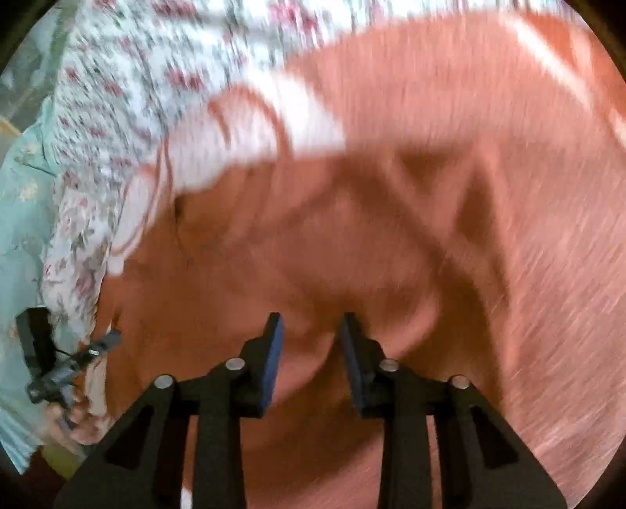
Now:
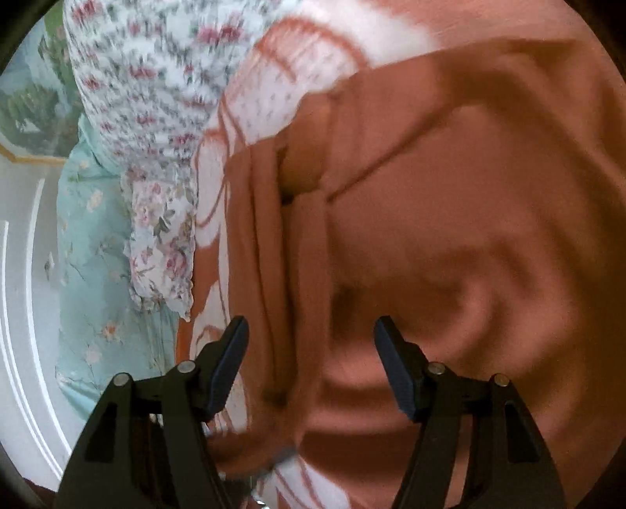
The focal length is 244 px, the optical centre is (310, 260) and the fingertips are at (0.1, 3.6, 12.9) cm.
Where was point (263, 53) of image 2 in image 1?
[212, 112]
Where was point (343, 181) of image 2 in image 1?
[233, 243]
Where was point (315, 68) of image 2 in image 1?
[248, 139]
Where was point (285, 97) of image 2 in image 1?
[217, 158]
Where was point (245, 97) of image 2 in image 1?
[184, 147]
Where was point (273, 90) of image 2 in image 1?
[209, 148]
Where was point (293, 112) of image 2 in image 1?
[219, 176]
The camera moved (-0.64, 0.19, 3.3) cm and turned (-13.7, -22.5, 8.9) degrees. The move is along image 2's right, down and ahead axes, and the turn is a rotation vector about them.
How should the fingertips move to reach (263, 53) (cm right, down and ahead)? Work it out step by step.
Same point in image 1: (212, 112)
Lens distortion: too large to triangulate
Depth ≈ 17.3 cm
Right of the camera ≈ -4.7 cm
Down from the camera ≈ -20.6 cm
From the fingertips = (right, down, depth) - fingertips = (-4.7, -20.6, 17.3) - (0.1, 3.6, 12.9) = (-4.8, -24.2, 4.4) cm
Would the fingertips close on that exact spot? no
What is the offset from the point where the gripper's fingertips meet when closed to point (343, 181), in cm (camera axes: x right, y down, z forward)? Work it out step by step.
Same point in image 1: (233, 243)
Lens distortion: too large to triangulate
Depth ≈ 14.3 cm
Right of the camera ≈ 2.0 cm
Down from the camera ≈ -4.8 cm
From the fingertips = (right, down, depth) - fingertips = (2.0, -4.8, 14.3) - (0.1, 3.6, 12.9) = (1.9, -8.4, 1.4) cm
Would the fingertips close on that exact spot? no
